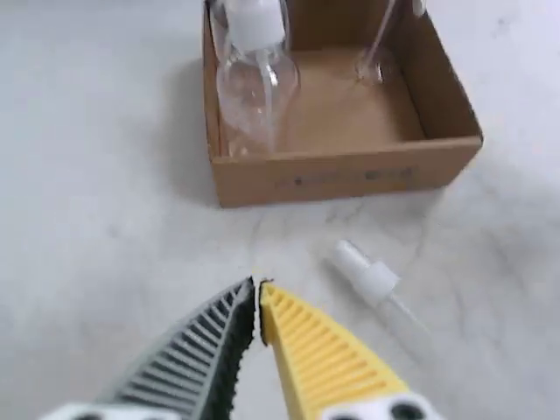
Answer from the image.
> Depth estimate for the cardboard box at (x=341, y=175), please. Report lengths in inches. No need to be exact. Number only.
9
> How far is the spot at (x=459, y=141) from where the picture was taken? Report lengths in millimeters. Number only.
227
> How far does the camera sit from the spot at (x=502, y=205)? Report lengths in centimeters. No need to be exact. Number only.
26
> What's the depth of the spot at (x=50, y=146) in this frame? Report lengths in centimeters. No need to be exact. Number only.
27
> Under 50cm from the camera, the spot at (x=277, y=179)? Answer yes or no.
Yes.
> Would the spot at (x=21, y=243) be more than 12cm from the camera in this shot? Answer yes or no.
Yes.
